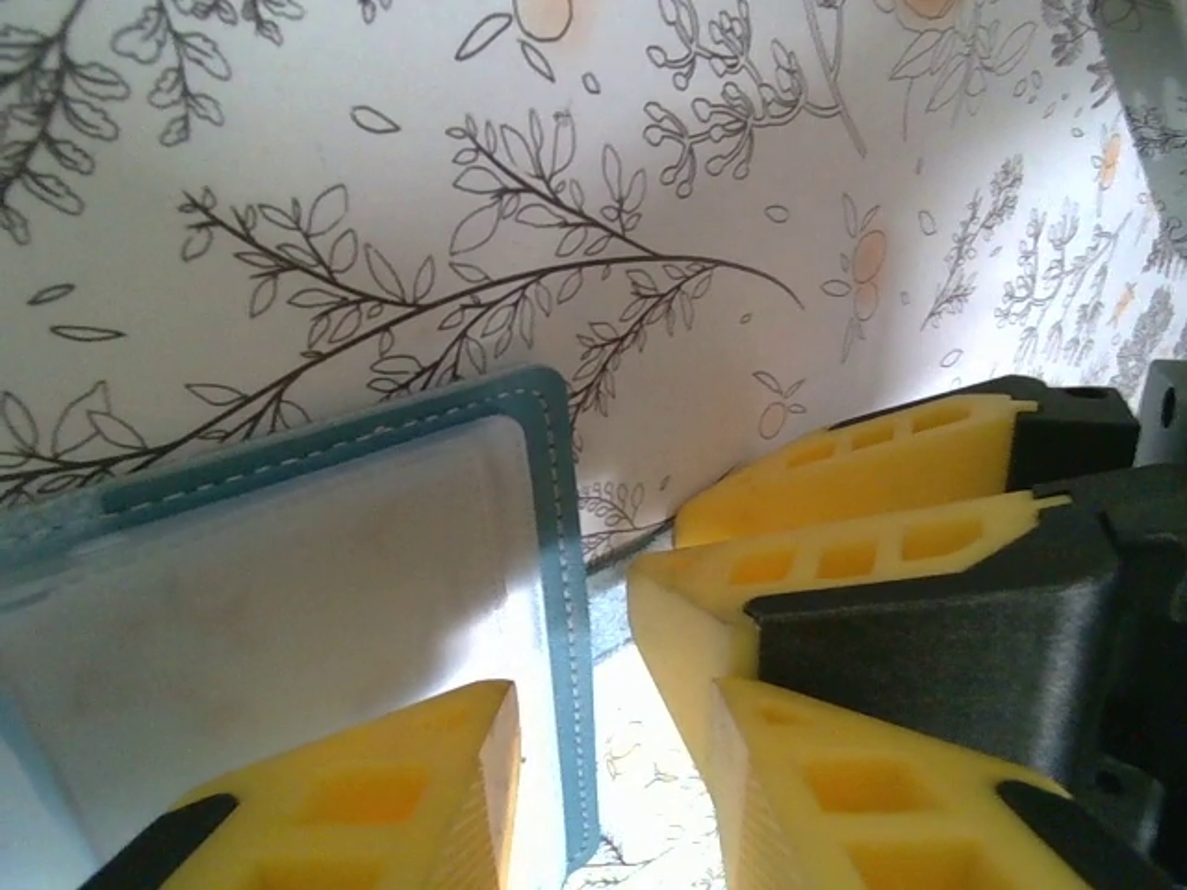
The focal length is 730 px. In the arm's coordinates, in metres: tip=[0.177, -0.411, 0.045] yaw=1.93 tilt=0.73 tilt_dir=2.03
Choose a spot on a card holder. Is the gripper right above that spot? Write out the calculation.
Card holder: at (553, 557)
Going straight down, the gripper lands at: (503, 624)
Error right in the image ≈ 0.011 m
Error up in the image ≈ 0.007 m
Image right, in the arm's axes = (cos(yaw), sin(yaw)) = (cos(1.93), sin(1.93)) = (-0.352, 0.936)
Image up, in the arm's axes = (-sin(yaw), cos(yaw)) = (-0.936, -0.352)
Move = error right × image right + error up × image up = 0.011 × (-0.352, 0.936) + 0.007 × (-0.936, -0.352) = (-0.010, 0.008) m
Target = tip + move = (0.177, -0.411) + (-0.010, 0.008) = (0.167, -0.403) m
Length of the move = √((-0.010)² + 0.008²) = 0.013 m
Lined up (within 0.02 m)? 0.013 < 0.02, so yes
